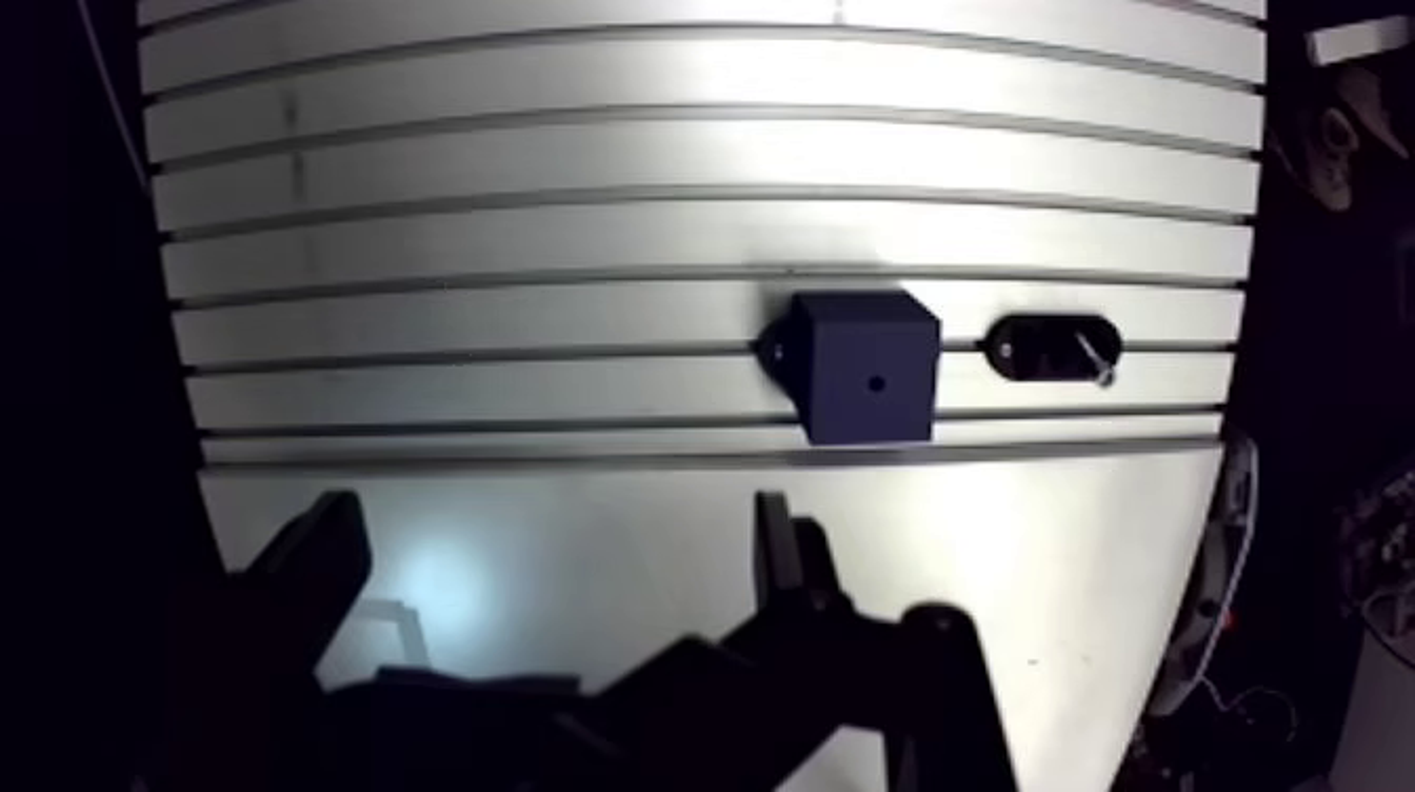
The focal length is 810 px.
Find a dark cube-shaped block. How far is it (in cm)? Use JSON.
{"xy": [862, 335], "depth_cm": 44.2}
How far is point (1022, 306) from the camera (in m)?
0.509
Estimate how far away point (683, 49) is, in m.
0.443
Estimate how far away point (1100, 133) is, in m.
0.471
